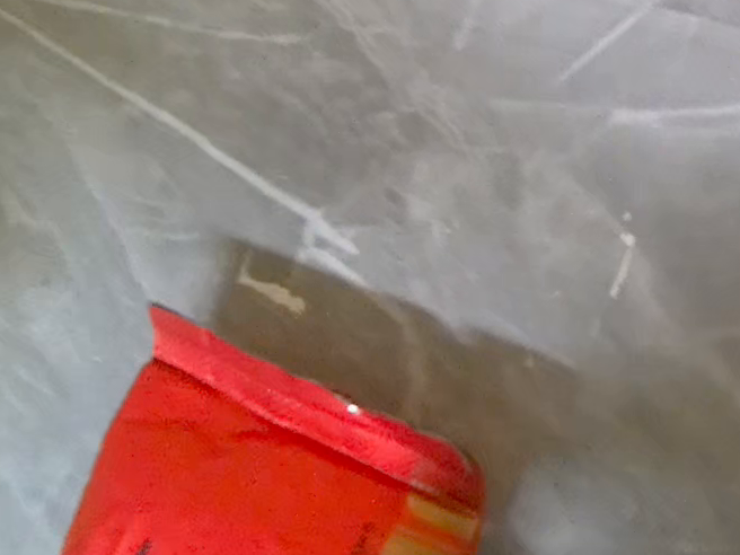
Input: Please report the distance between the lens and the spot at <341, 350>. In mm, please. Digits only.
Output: 128
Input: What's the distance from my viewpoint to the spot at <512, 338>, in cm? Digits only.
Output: 11.5
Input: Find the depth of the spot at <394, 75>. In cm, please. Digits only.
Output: 12.4
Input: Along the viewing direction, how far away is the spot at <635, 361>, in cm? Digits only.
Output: 10.7
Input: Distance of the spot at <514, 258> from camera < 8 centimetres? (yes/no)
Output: No.
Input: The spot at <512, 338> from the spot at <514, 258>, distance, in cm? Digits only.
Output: 1.1
